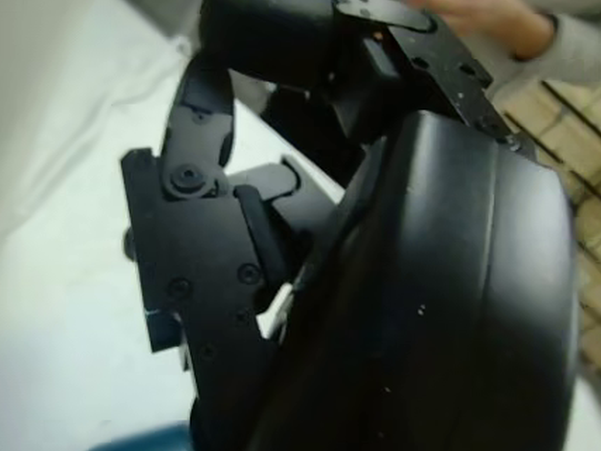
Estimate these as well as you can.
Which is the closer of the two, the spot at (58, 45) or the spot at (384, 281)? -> spot at (384, 281)
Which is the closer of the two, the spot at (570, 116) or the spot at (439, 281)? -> spot at (439, 281)
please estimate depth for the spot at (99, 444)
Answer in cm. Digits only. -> 17.7
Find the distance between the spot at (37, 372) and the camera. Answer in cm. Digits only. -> 17.9
